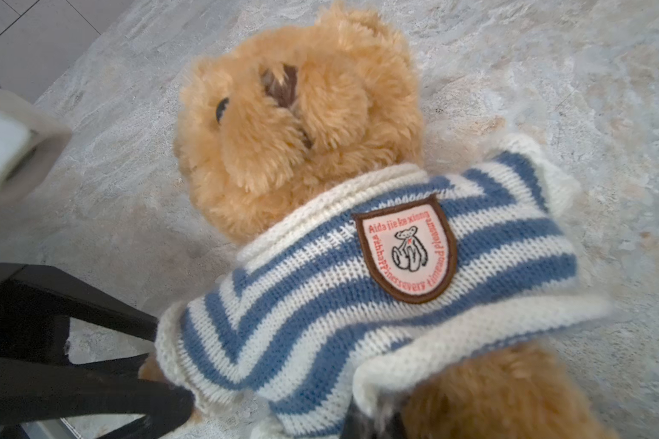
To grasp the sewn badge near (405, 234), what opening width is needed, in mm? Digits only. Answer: 35
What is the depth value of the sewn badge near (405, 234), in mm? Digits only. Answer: 106
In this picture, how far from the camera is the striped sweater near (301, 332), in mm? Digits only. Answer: 93
